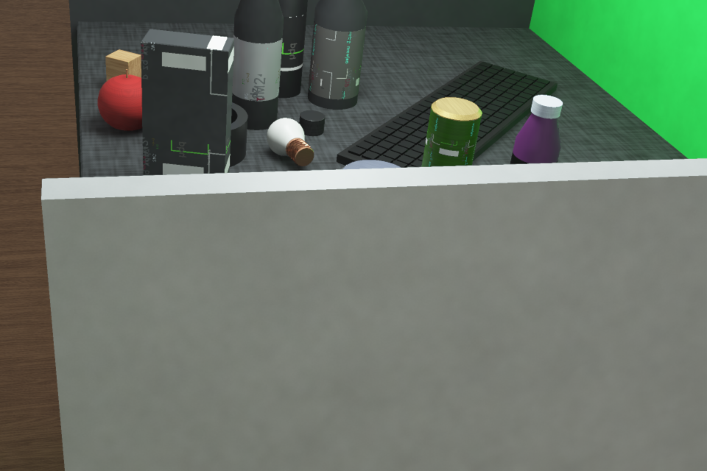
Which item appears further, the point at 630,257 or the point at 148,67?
the point at 148,67

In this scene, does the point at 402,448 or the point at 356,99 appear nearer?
the point at 402,448

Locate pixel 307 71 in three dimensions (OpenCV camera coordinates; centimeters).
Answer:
(-6.8, -24.5, 133.9)

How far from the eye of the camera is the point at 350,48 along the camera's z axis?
1187 mm

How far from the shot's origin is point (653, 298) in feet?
1.794

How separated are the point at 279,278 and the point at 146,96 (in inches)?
20.51

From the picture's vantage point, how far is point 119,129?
3.633 feet

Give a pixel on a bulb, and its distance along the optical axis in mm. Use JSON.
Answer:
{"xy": [289, 141], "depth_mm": 1056}

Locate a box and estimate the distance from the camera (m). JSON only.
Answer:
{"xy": [186, 102], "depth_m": 0.930}

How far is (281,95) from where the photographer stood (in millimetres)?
1240

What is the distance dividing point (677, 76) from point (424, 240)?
879mm

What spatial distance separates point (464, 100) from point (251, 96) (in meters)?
0.300

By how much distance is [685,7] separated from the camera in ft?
3.947

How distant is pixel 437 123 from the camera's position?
0.928 meters

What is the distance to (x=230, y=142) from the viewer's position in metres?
1.038

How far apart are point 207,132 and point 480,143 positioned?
37.6 cm

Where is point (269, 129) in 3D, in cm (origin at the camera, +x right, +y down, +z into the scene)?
(-10.0, -12.6, 107.5)

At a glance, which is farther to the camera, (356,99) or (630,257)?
(356,99)

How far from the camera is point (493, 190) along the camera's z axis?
47.2cm
